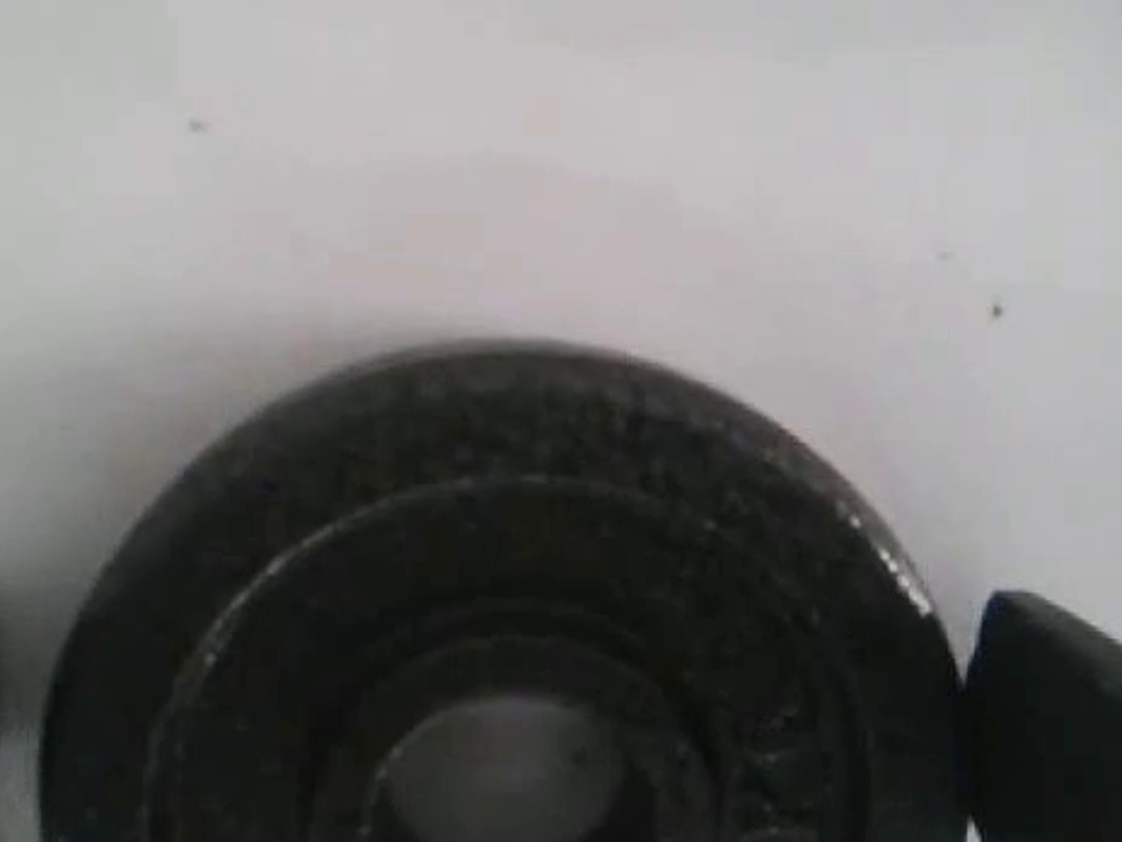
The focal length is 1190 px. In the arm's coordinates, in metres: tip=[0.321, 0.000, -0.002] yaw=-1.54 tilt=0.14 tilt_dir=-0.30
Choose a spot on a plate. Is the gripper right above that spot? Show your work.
Plate: at (509, 724)
Going straight down, the gripper lands at: (474, 671)
Gap right in the image ~ 0.004 m
Gap up in the image ~ -0.006 m
Image right, in the arm's axes = (cos(yaw), sin(yaw)) = (cos(-1.54), sin(-1.54)) = (0.031, -1.000)
Image up, in the arm's axes = (-sin(yaw), cos(yaw)) = (1.000, 0.031)
Move = gap right * image right + gap up * image up = 0.004 * (0.031, -1.000) + (-0.006) * (1.000, 0.031) = (-0.006, -0.004) m
New position = tip + move = (0.321, 0.000) + (-0.006, -0.004) = (0.315, -0.004) m
Length of the move = sqrt((-0.006)**2 + (-0.004)**2) = 0.007 m
Lined up (within 0.02 m)? 0.007 < 0.02, so yes
